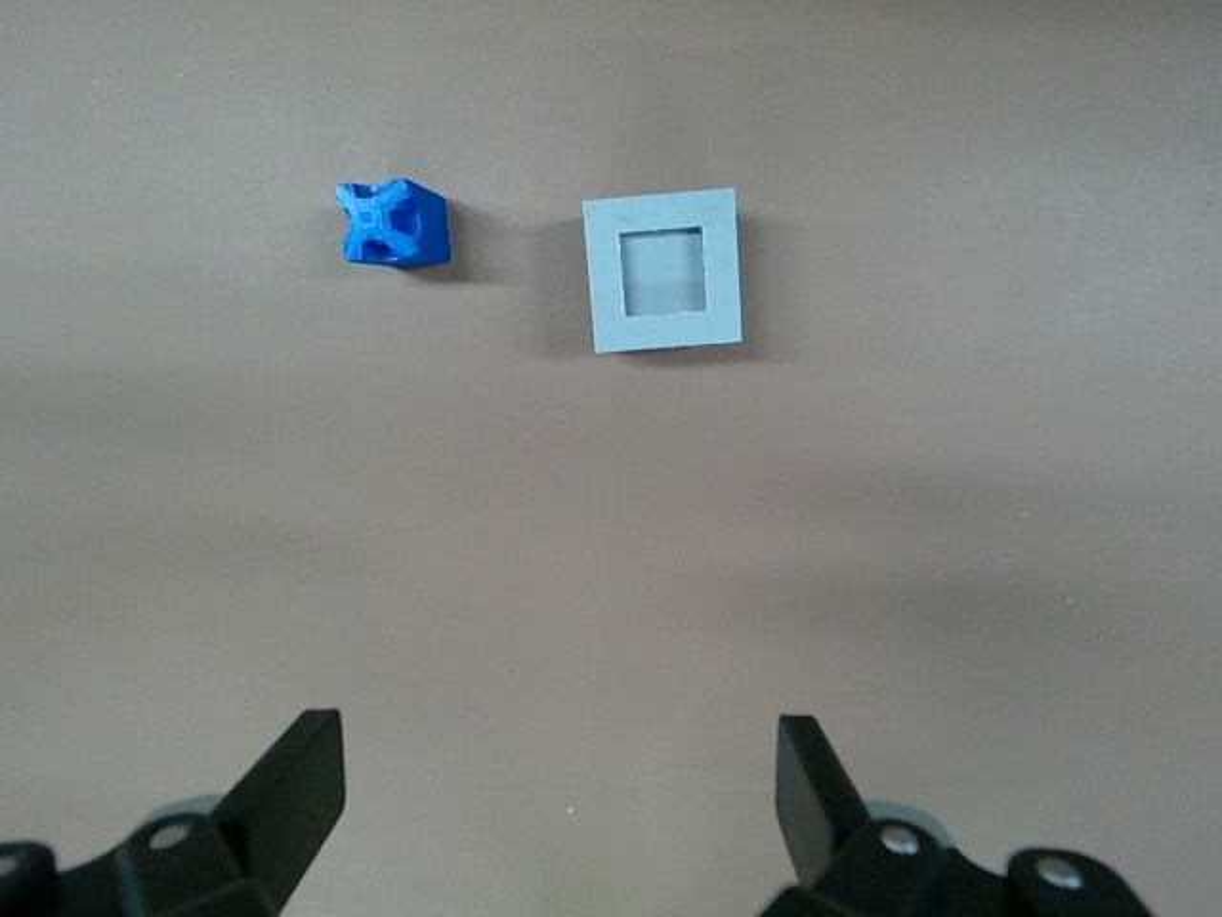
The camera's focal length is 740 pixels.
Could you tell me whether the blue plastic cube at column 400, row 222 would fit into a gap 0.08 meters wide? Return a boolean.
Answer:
true
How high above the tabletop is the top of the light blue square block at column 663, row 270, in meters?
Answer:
0.080 meters
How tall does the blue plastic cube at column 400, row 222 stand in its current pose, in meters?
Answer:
0.091 meters
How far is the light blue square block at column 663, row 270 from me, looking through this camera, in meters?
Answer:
0.452 meters
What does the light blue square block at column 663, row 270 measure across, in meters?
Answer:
0.090 meters
